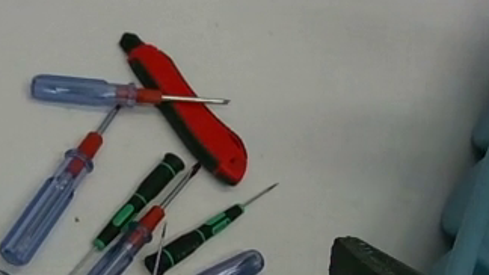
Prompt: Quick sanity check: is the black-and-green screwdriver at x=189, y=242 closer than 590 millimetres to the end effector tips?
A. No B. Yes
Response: B

